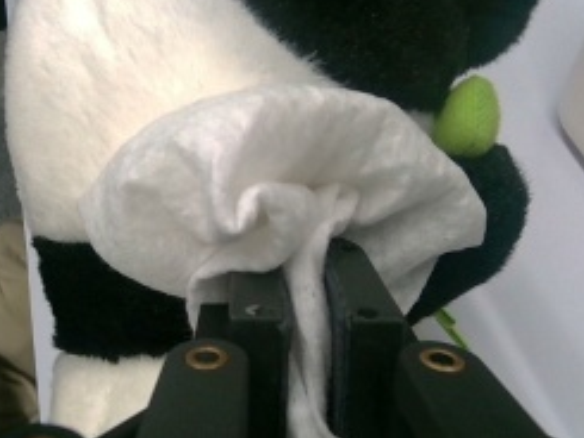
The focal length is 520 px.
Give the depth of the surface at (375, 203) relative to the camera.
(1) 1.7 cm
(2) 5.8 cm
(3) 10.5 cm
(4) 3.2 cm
3
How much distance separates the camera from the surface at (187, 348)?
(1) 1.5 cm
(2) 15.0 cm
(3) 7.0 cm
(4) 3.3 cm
3
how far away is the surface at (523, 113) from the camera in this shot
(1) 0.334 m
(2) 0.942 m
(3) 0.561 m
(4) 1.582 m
1
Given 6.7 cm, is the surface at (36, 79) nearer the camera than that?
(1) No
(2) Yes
1
